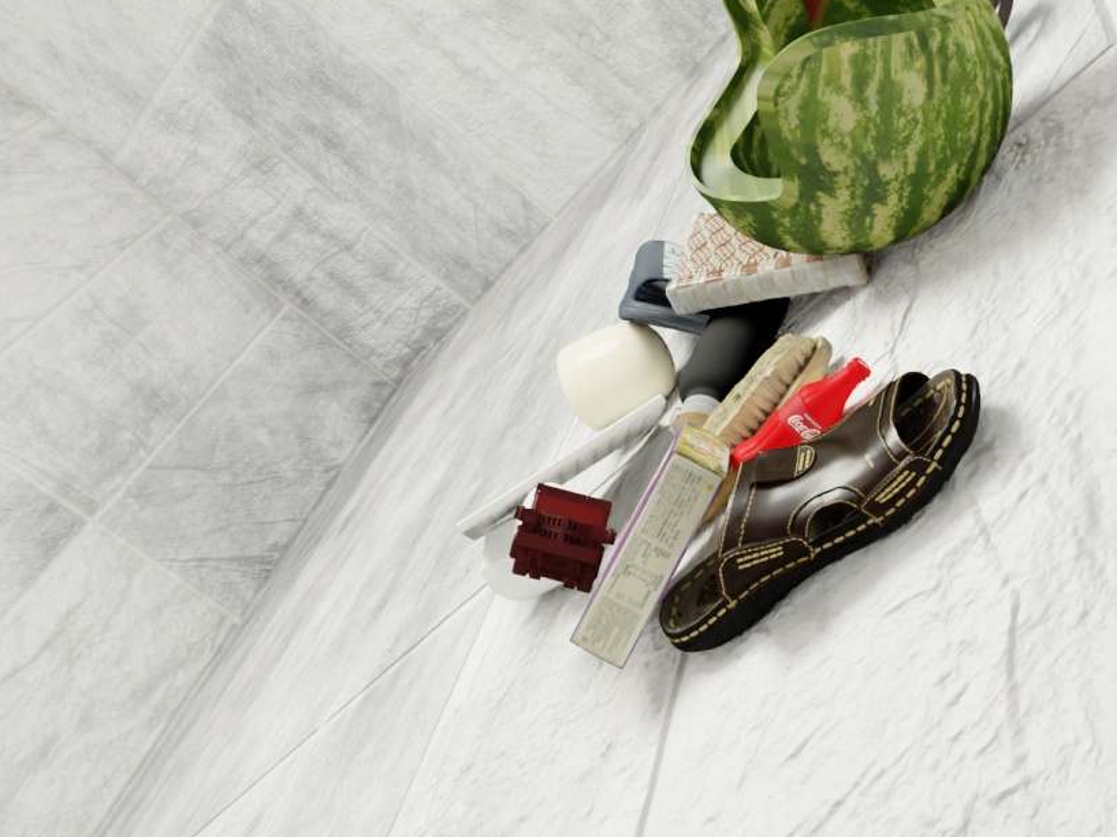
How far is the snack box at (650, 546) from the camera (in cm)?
86.0
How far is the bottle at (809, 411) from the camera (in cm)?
88.2
